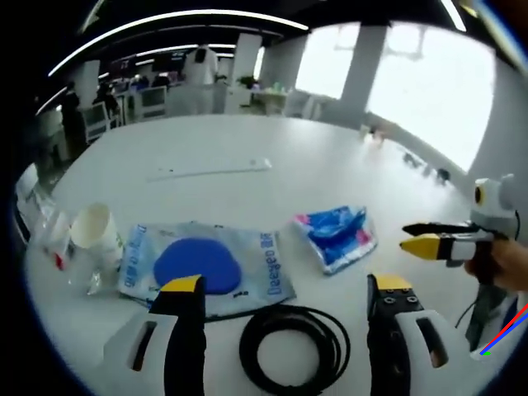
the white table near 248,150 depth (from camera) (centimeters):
48.1
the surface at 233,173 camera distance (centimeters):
37.0
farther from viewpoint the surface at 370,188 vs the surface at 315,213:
surface at 370,188
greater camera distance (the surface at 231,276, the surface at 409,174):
surface at 409,174
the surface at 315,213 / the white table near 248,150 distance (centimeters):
28.5
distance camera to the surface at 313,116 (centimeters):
254.1
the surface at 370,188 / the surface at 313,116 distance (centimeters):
250.0
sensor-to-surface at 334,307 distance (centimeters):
18.5
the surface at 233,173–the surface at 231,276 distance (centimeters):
24.3
